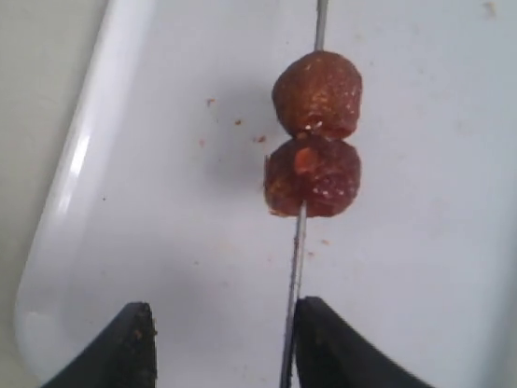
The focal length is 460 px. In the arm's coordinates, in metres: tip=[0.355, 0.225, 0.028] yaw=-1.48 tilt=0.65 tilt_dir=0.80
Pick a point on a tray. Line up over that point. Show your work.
Tray: at (157, 218)
Where the gripper would land: (276, 316)
Gap right in the picture ~ -0.052 m
Gap up in the picture ~ 0.036 m
Picture right, in the arm's axes = (cos(yaw), sin(yaw)) = (cos(-1.48), sin(-1.48)) = (0.091, -0.996)
Picture up, in the arm's axes = (-sin(yaw), cos(yaw)) = (0.996, 0.091)
Move = gap right * picture right + gap up * picture up = -0.052 * (0.091, -0.996) + 0.036 * (0.996, 0.091) = (0.031, 0.055) m
New position = tip + move = (0.355, 0.225) + (0.031, 0.055) = (0.386, 0.280) m
Length of the move = sqrt(0.031**2 + 0.055**2) = 0.063 m
Lined up already (within 0.02 m)? 0.063 >= 0.02, so no
